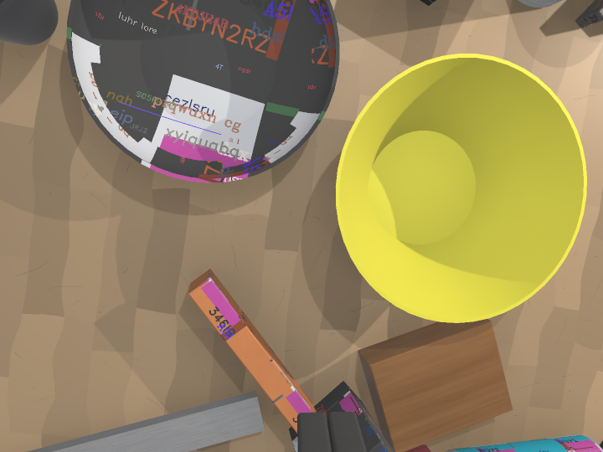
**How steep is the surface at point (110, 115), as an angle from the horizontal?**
around 53 deg

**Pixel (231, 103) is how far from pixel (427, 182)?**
around 159 millimeters

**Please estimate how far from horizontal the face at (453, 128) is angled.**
around 58 deg

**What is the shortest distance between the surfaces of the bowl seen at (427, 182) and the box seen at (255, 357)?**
around 90 millimeters

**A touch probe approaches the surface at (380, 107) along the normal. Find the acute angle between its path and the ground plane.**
around 28 deg

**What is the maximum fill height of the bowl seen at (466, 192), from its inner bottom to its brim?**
around 70 millimeters

